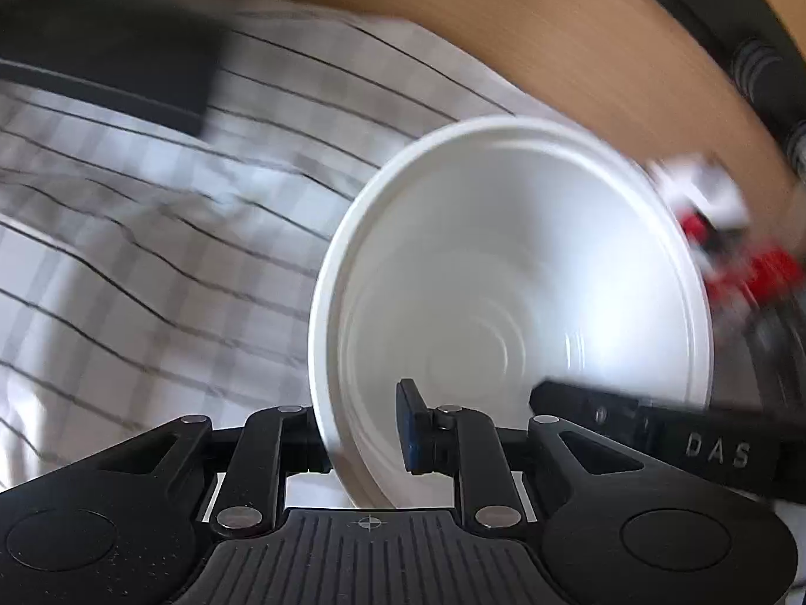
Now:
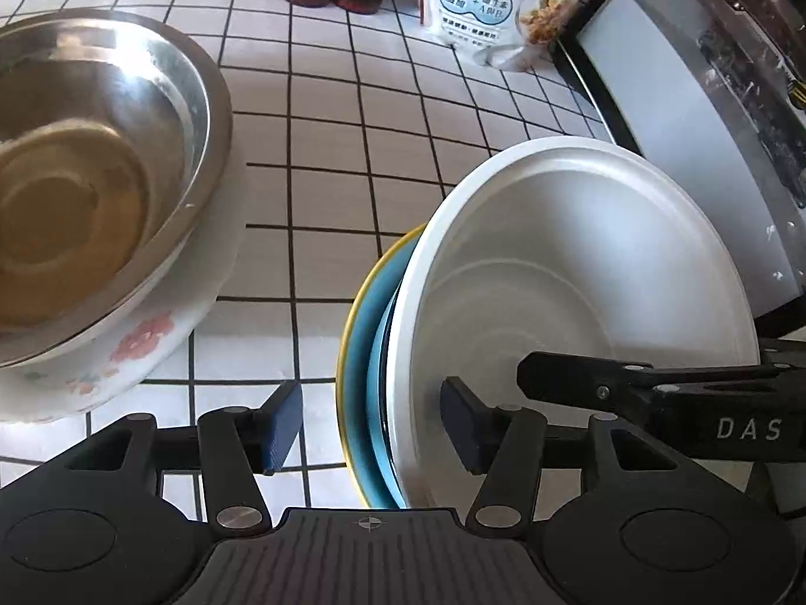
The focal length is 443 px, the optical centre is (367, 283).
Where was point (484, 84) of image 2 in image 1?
hidden
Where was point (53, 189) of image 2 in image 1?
hidden
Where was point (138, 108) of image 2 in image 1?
hidden
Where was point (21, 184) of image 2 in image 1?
hidden
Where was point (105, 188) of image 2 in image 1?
hidden
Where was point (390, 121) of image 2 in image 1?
hidden
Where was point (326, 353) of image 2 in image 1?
out of view
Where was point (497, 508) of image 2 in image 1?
on the gripper
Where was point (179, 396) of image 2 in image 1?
out of view
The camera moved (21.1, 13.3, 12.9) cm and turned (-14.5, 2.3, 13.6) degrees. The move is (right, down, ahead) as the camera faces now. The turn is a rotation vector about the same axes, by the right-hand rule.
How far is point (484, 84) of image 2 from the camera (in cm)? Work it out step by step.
Match in image 1: hidden, so can't triangulate
Depth ≈ 33.5 cm
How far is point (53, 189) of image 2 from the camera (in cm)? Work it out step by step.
Match in image 1: hidden, so can't triangulate
Depth ≈ 16.5 cm
